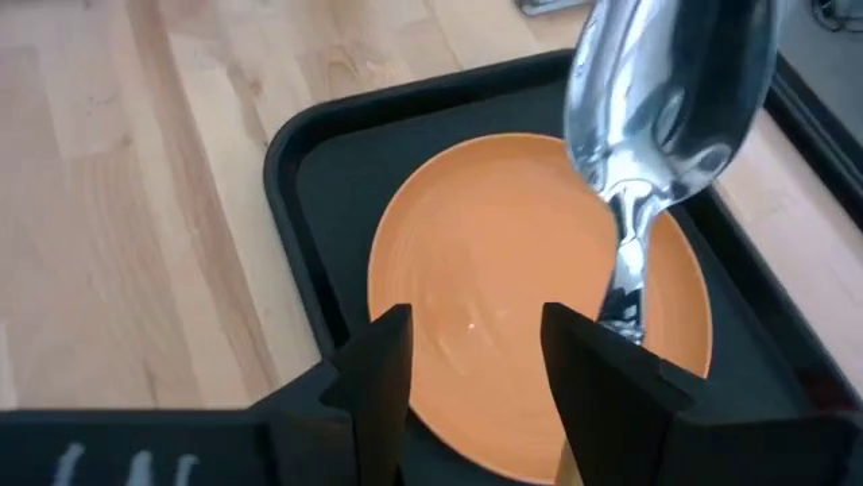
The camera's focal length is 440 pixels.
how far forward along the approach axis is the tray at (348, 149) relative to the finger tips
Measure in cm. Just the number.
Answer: 26.0
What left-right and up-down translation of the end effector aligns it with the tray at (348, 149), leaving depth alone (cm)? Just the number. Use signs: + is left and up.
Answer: [+8.1, +0.5]
